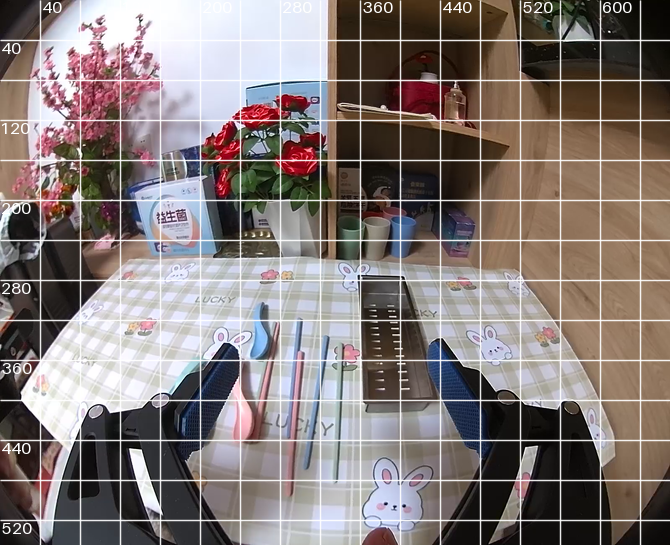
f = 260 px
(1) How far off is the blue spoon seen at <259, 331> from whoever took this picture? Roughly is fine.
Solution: 421 millimetres
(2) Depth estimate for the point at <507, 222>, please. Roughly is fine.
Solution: 545 millimetres
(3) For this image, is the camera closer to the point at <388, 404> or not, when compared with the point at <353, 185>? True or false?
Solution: true
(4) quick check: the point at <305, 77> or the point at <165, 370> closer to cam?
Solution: the point at <165, 370>
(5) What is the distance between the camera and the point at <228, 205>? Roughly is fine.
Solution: 782 millimetres
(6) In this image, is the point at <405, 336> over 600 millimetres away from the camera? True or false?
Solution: false
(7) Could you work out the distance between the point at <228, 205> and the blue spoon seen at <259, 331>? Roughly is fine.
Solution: 533 millimetres
